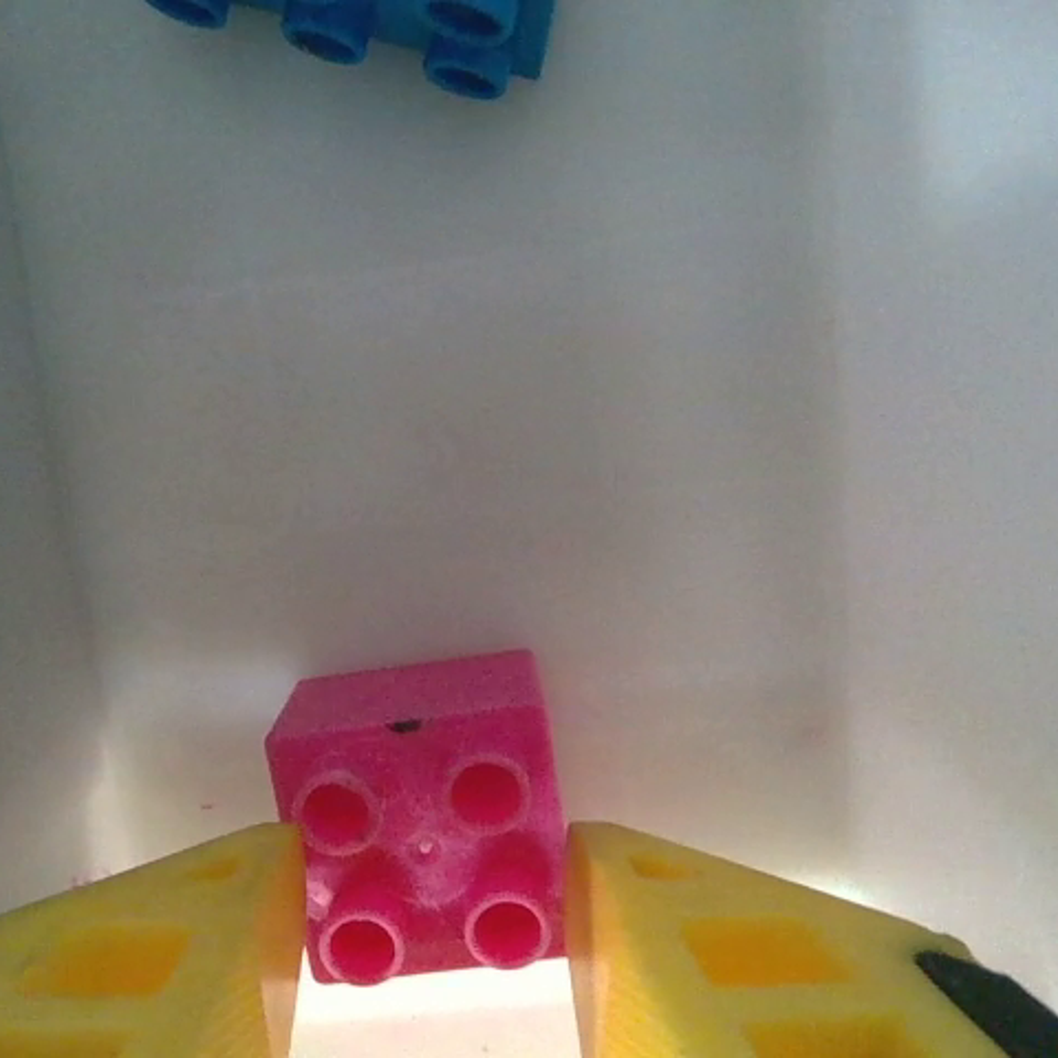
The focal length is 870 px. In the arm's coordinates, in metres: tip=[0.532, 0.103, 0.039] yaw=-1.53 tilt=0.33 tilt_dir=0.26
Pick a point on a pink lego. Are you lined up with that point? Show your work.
Pink lego: pixel (422, 805)
Going straight down, the gripper lands at: (437, 856)
Offset right in the image ≈ -0.002 m
Offset up in the image ≈ 0.006 m
Image right, in the arm's axes = (cos(yaw), sin(yaw)) = (cos(-1.53), sin(-1.53)) = (0.041, -0.999)
Image up, in the arm's axes = (-sin(yaw), cos(yaw)) = (0.999, 0.041)
Move = offset right · image right + offset up · image up = -0.002 · (0.041, -0.999) + 0.006 · (0.999, 0.041) = (0.006, 0.002) m
Target = tip + move = (0.532, 0.103) + (0.006, 0.002) = (0.538, 0.105) m
Length of the move = √(0.006² + 0.002²) = 0.006 m
Lined up (within 0.02 m)? 0.006 < 0.02, so yes
